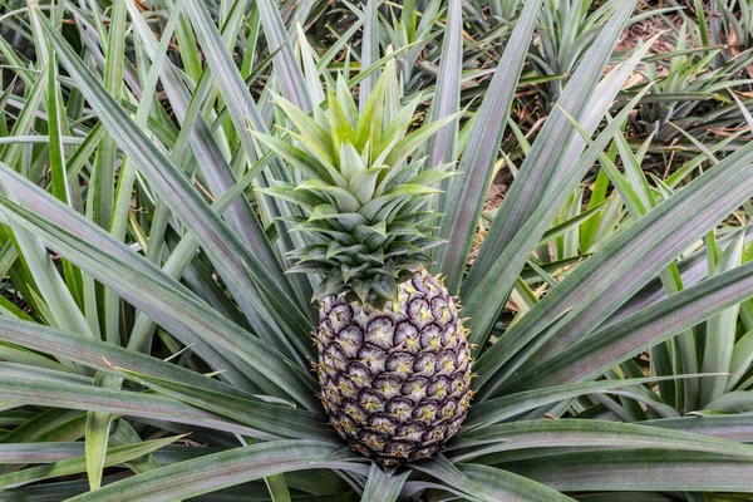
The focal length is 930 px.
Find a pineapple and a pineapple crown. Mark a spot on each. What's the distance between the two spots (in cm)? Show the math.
Pineapple: pixel (374, 276), depth ≈ 71.7 cm
Pineapple crown: pixel (360, 190), depth ≈ 68.8 cm
Gap in the image plane ≈ 6.6 cm
Depth gap = 71.7 - 68.8 = 2.9 cm
Straight-line distance = √(gap in the image plane² + depth gap²) = √(6.6² + 2.9²) = 7.2 cm
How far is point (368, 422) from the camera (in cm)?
77.2
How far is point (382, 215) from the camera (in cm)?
71.0
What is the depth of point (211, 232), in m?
0.787
